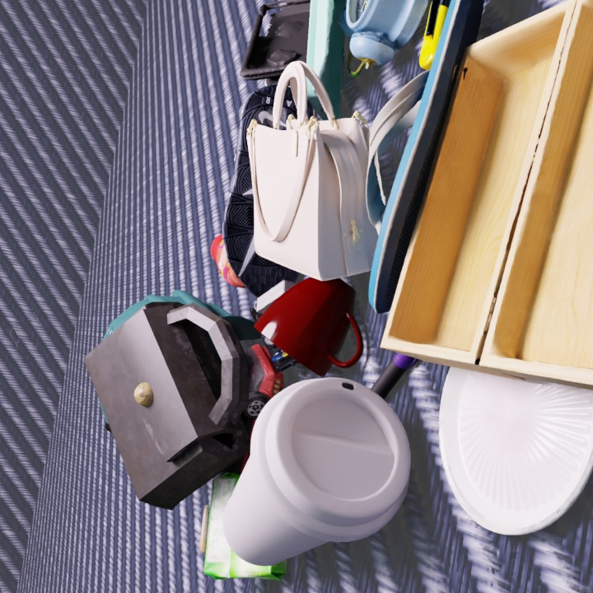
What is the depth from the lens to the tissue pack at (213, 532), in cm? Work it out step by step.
Edges: (235, 474), (235, 578)
Actual size across the view: about 11.1 cm
Size in pixels = 578 - 474 = 104 px
Focal length: about 760 px
Depth = focal length * actual size / size in pixels = 760 * 11.1 / 104 = 81.1 cm
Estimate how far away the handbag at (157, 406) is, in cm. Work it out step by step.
Edges: (166, 302), (166, 509)
Actual size across the view: about 22.4 cm
Size in pixels = 509 - 302 = 207 px
Depth = focal length * actual size / size in pixels = 760 * 22.4 / 207 = 82.2 cm
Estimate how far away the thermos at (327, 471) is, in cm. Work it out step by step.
Edges: (232, 490), (407, 489)
Actual size across the view: about 15.3 cm
Size in pixels = sqrt((407 - 232)^2 + (490 - 489)^2) = 175 px
Depth = focal length * actual size / size in pixels = 760 * 15.3 / 175 = 66.4 cm
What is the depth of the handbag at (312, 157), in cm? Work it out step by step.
Edges: (305, 63), (318, 280)
Actual size across the view: about 21.7 cm
Size in pixels = sqrt((318 - 305)^2 + (280 - 63)^2) = 217 px
Depth = focal length * actual size / size in pixels = 760 * 21.7 / 217 = 76.0 cm
